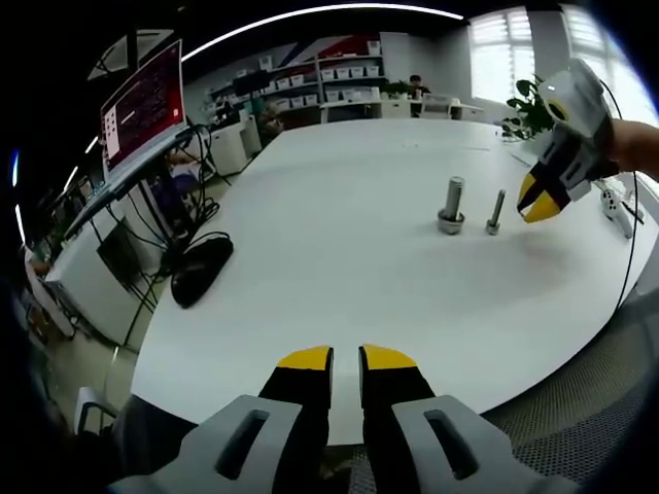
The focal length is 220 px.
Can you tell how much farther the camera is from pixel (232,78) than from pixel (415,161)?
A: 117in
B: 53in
A

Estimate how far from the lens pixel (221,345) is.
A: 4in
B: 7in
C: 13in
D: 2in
B

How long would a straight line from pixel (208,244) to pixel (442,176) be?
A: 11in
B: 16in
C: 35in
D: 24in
B

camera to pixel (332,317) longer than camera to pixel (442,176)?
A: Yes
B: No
B

